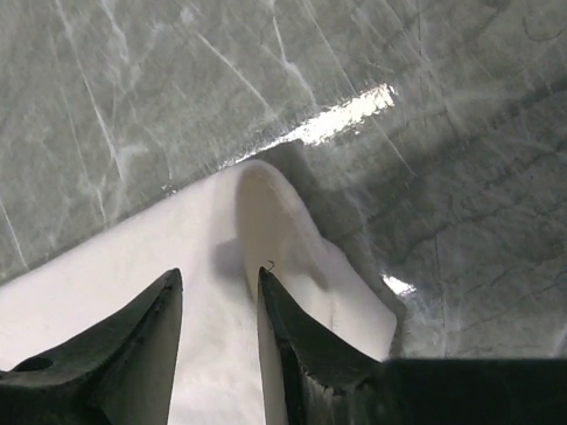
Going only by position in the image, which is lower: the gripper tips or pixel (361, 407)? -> pixel (361, 407)
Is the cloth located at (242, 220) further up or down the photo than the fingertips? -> up
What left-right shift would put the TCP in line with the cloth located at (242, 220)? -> 0.8 centimetres right
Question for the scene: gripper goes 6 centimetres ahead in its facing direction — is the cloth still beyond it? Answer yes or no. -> no
